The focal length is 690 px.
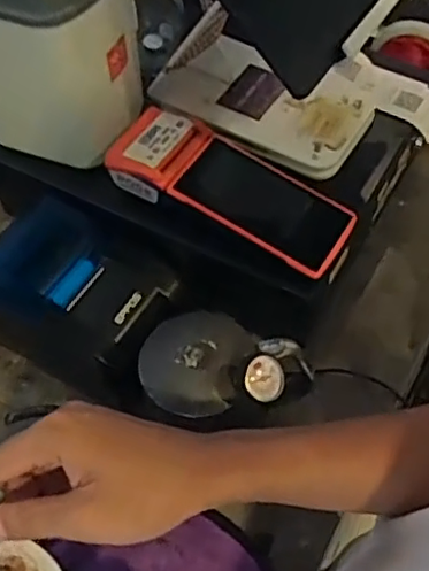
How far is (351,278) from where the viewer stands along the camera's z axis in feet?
2.313

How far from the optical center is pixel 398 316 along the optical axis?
695 mm

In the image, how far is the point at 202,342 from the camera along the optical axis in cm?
52.2

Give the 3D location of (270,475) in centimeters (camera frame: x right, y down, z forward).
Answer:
(3.2, 10.6, 37.6)

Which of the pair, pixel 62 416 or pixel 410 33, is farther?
pixel 410 33

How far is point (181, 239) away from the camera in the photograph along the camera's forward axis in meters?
0.630

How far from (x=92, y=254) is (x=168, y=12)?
273 mm

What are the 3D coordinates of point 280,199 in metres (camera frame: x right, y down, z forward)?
(0.068, -0.086, 0.706)

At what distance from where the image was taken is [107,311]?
24.37 inches

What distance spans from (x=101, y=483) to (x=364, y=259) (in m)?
0.439

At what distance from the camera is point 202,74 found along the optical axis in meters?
0.701

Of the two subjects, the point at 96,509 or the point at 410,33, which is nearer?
the point at 96,509

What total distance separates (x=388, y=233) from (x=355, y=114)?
0.431 feet

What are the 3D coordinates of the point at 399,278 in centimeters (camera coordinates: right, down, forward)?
(19.7, -0.6, 71.8)

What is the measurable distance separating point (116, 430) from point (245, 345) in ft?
0.552

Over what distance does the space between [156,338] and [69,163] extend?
22.9 cm

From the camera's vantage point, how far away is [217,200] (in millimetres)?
728

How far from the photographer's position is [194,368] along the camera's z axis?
0.512 metres

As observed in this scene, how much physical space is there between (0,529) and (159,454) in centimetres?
9.1

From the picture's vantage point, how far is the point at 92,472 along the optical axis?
361mm
